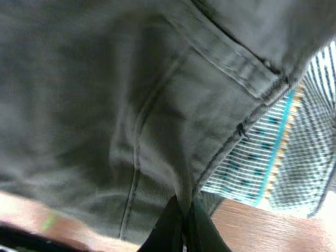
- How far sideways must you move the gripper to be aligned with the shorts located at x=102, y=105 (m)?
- Probably 0.059 metres to the left.
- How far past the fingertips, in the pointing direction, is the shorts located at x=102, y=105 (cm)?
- Close to 8.1 centimetres.
